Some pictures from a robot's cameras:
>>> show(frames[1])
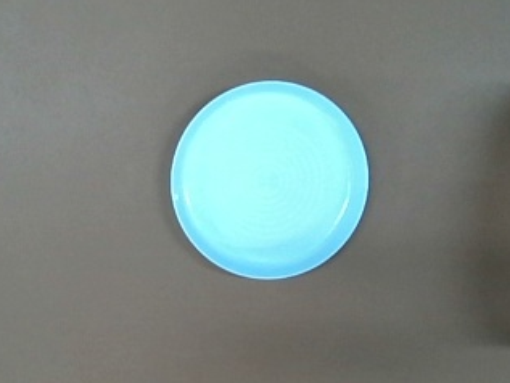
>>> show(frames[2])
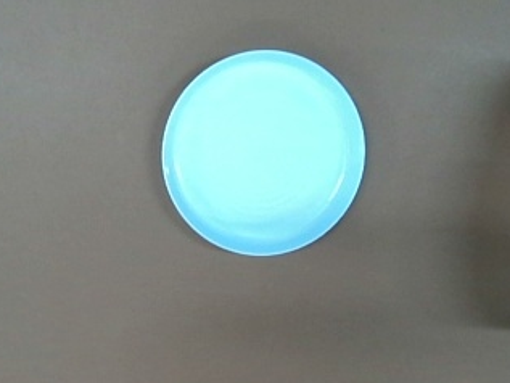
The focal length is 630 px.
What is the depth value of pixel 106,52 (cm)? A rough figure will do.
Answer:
57 centimetres
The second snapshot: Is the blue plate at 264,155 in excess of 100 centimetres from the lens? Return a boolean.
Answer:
False
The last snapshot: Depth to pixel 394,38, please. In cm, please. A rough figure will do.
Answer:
60 centimetres
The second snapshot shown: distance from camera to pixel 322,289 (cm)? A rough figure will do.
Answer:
62 centimetres
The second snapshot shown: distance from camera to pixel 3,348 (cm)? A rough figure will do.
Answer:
59 centimetres
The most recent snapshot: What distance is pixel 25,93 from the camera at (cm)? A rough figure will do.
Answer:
57 centimetres
